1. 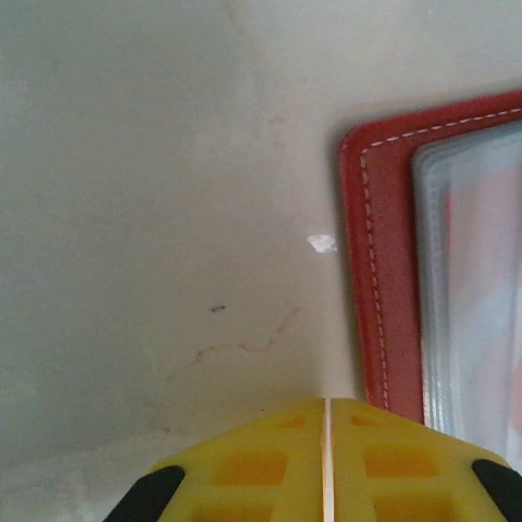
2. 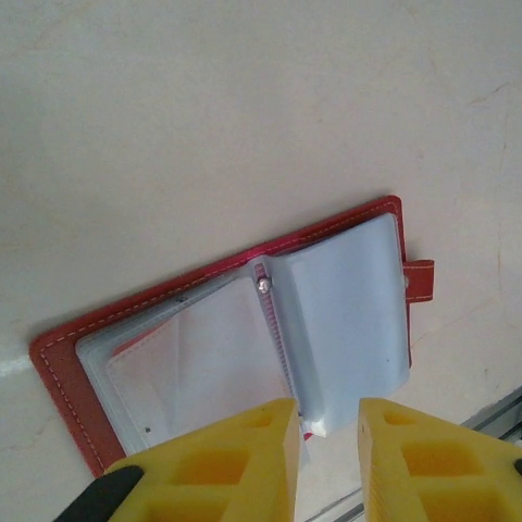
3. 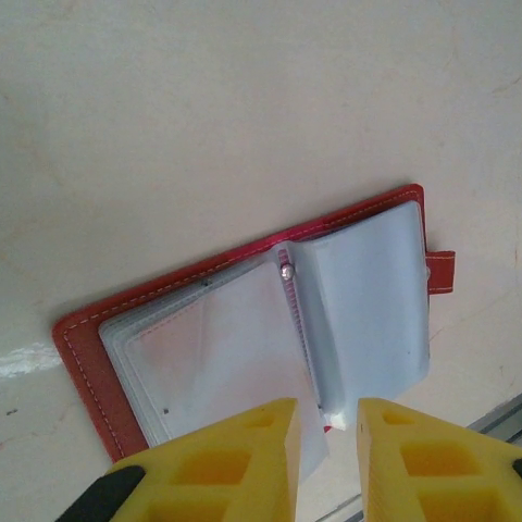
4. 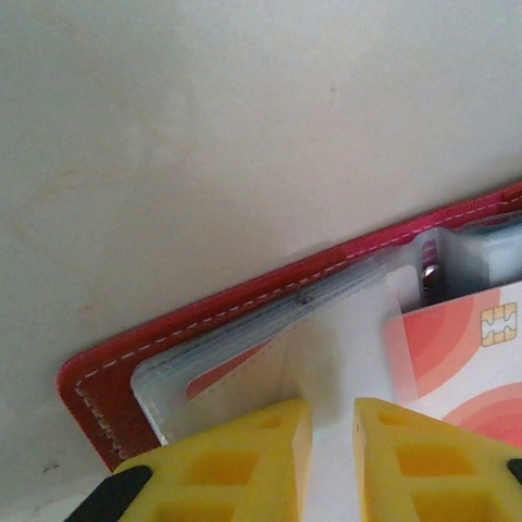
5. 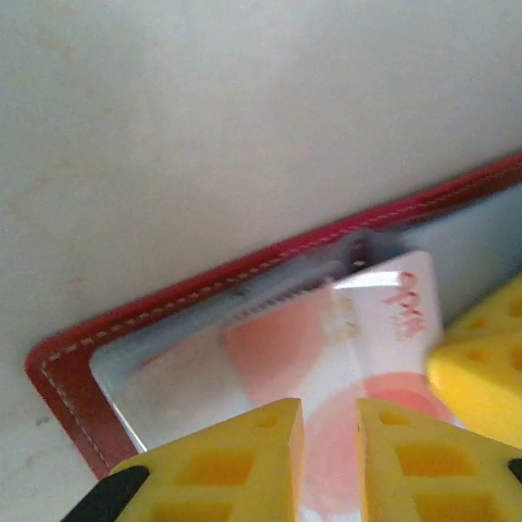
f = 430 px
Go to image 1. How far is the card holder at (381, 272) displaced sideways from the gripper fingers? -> right 1.0 cm
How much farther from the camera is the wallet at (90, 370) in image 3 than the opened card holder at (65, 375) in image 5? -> 4.0 cm
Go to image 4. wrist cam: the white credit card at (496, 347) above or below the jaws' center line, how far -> up 0.9 cm
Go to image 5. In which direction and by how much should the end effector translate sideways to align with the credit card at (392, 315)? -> right 1.7 cm
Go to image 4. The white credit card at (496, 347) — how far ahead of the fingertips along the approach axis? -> 1.4 cm
